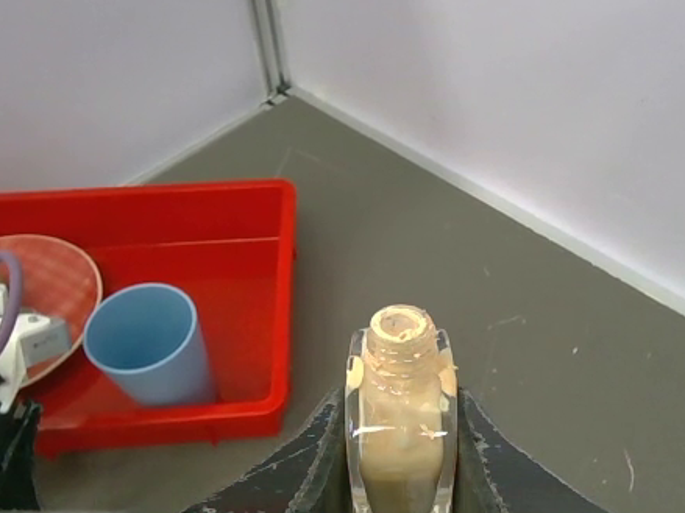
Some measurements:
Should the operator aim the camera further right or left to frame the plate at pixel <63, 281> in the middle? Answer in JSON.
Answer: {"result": "left"}
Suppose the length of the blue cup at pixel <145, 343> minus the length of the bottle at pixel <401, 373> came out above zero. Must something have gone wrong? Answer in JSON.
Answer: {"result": "no"}
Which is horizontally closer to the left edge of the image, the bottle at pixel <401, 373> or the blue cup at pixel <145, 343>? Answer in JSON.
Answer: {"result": "the blue cup"}
